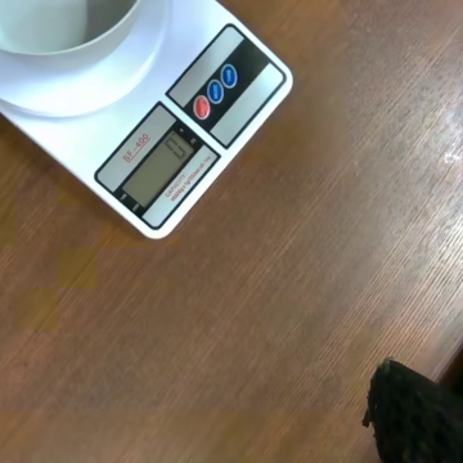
Prompt: On screen, is the blue MODE button at (x=228, y=71) positioned down or up compared with the display at (x=171, y=154)?
[1] down
[2] up
Response: 2

Prompt: I need to know whether the display at (x=171, y=154) is too wide for fingers that open to 5 cm. Is it?
[1] No
[2] Yes
Response: 1

Prompt: Seen from the wrist camera, is moving the blue MODE button at (x=228, y=71) toward the scale at (x=143, y=117) a move to the right or to the left?
[1] right
[2] left
Response: 2

